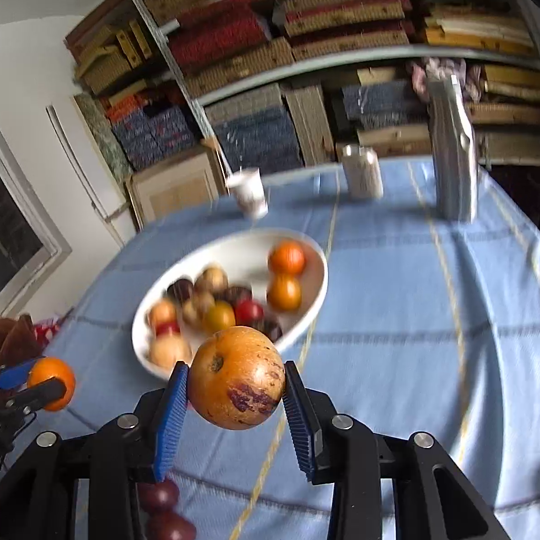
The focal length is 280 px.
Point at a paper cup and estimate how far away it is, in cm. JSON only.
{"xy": [248, 192], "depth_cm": 51.4}
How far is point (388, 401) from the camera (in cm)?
19.5
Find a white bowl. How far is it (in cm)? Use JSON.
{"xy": [314, 301], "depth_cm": 27.1}
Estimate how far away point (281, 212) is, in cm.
51.8
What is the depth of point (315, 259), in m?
0.322
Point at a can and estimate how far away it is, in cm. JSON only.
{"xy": [361, 175], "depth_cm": 40.4}
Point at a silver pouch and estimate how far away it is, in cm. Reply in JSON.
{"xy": [453, 160], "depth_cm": 25.9}
